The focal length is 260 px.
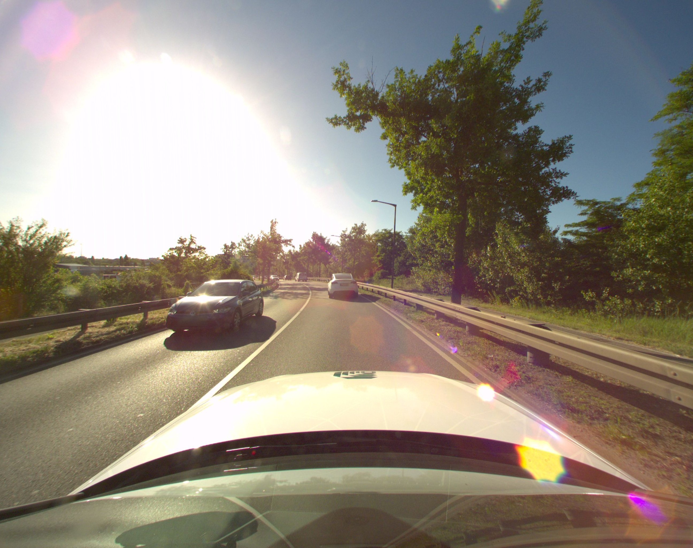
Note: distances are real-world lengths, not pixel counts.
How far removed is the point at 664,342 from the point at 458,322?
12.9 feet

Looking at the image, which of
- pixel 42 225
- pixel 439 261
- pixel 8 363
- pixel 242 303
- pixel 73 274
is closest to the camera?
pixel 8 363

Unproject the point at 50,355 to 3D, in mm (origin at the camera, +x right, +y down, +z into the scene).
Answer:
(-5631, 1531, 4859)

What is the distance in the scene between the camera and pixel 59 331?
21.0 ft

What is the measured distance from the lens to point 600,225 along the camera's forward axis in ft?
45.0

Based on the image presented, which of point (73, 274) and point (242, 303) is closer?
point (242, 303)

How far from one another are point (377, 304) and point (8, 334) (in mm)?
10910

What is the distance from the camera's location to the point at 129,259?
15221 millimetres

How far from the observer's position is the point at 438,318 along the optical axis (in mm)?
7808

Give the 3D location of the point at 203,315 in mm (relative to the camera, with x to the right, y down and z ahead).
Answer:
(-4124, 1193, 7238)

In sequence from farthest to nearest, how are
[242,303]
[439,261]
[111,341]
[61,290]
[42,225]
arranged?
[439,261]
[61,290]
[42,225]
[242,303]
[111,341]

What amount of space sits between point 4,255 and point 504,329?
13.3 metres

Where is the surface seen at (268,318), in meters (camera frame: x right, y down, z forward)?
(-2.93, 1.59, 9.16)

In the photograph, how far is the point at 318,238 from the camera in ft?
181

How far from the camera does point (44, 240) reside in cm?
895

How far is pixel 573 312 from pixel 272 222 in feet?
123

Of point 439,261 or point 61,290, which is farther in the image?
point 439,261

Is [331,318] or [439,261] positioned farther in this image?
[439,261]

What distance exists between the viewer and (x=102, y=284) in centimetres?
1248

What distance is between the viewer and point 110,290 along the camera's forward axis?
11993 millimetres

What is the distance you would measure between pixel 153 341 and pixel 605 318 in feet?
45.6

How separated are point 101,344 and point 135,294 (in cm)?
898

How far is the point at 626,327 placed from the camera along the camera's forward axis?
7.17 metres
